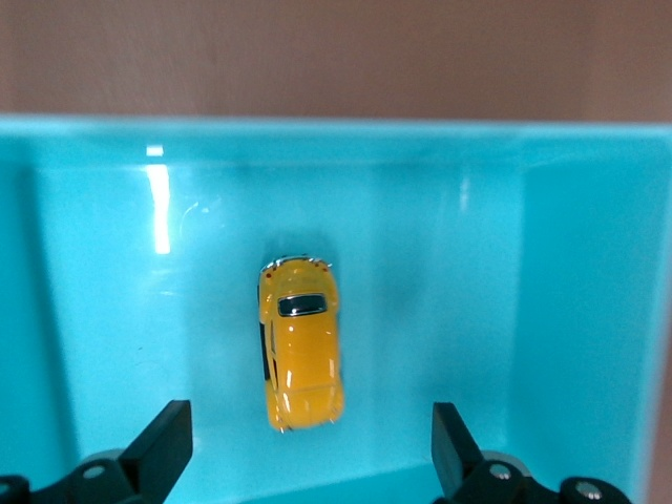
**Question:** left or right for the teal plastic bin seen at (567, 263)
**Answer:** right

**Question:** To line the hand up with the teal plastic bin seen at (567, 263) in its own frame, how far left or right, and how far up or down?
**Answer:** right 0.146 metres; up 0.051 metres

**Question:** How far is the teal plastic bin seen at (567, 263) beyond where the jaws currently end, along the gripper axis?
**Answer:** 0.082 metres

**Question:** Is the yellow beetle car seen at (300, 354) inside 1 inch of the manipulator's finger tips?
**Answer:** no

